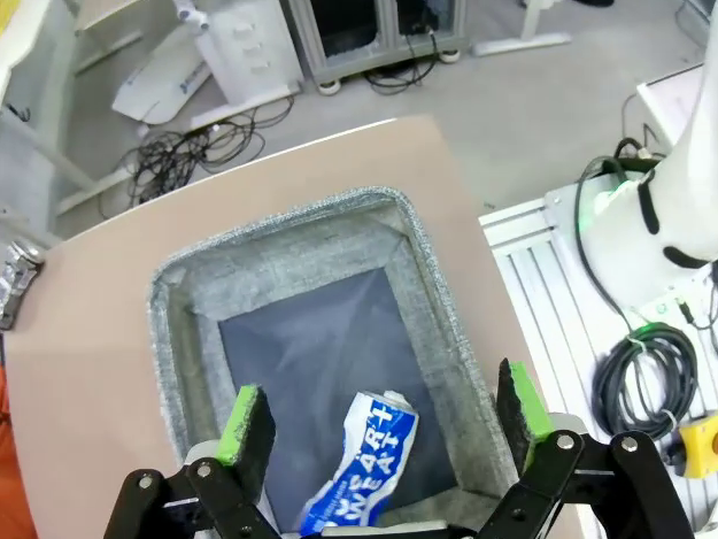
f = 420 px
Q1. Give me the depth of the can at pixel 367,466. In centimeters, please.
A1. 27.7 cm

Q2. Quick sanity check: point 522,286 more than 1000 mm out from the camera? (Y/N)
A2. N

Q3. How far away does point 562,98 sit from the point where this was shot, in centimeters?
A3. 141.5 cm

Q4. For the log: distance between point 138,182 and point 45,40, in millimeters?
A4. 1250 mm

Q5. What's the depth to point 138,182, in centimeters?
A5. 150.1 cm

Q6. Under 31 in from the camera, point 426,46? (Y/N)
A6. N

